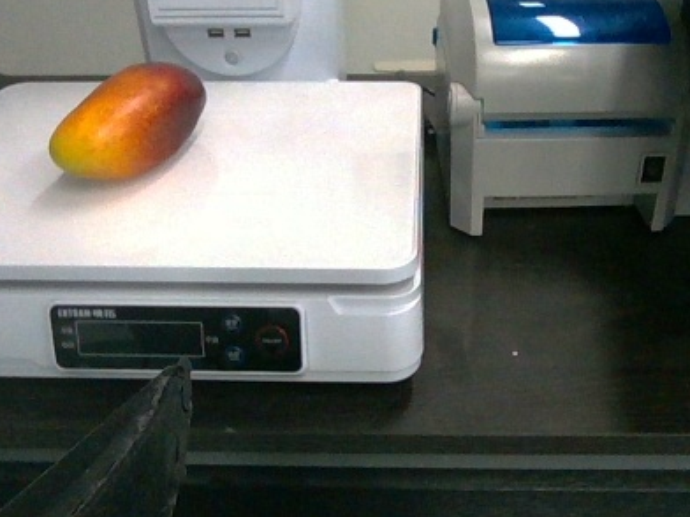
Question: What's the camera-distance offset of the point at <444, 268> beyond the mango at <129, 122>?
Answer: About 3.4 inches.

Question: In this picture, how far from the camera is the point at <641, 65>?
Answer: Its depth is about 18.3 inches.

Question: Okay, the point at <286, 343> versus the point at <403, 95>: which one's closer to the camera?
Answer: The point at <286, 343>, I think.

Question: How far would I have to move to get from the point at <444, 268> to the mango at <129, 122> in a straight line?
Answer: I get 9.2 inches.

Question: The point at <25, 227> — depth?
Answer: It's 16.0 inches away.

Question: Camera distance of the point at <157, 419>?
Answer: That's 3.5 inches.

